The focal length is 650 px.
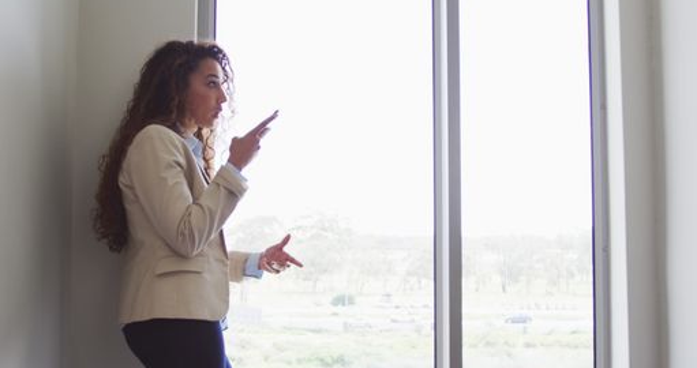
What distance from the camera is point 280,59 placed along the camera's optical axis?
6.94 ft

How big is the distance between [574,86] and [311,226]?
41.2 inches

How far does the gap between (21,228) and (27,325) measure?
234 millimetres

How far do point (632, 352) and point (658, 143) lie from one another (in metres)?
0.69

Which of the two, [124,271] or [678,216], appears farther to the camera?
[678,216]

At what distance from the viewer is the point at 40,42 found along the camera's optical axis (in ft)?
5.46

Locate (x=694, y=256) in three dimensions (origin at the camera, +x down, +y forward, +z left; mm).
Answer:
(223, 1943, -1060)

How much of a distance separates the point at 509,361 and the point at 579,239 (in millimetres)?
487

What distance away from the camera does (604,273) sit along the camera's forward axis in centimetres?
218

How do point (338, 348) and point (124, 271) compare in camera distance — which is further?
point (338, 348)

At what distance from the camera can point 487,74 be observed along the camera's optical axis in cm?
223

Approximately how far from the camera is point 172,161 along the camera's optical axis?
1.47 m

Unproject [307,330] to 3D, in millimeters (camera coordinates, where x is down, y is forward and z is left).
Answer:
(477, 2106, 132)

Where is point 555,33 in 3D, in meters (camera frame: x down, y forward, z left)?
(-0.53, 2.27, -0.73)

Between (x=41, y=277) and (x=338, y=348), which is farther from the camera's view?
(x=338, y=348)

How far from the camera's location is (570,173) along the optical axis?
2233 millimetres

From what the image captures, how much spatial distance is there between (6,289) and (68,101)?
63cm

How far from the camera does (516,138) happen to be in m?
2.23

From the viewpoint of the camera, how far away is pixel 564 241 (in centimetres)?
222

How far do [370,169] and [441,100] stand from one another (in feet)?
1.12

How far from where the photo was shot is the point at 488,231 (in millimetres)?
2193
